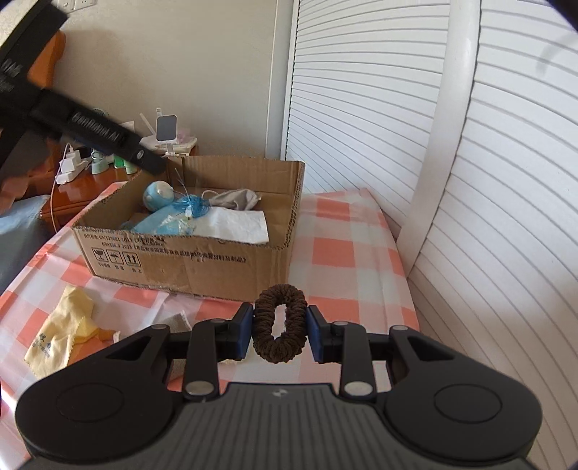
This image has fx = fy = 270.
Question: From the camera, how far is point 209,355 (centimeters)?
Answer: 7.1 cm

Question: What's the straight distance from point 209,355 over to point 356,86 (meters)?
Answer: 0.598 m

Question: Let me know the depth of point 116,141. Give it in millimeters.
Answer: 141 mm

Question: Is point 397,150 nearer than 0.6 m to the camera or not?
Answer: yes

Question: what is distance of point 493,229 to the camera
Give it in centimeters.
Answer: 23.2 cm

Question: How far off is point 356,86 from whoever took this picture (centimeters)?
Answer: 49.5 cm

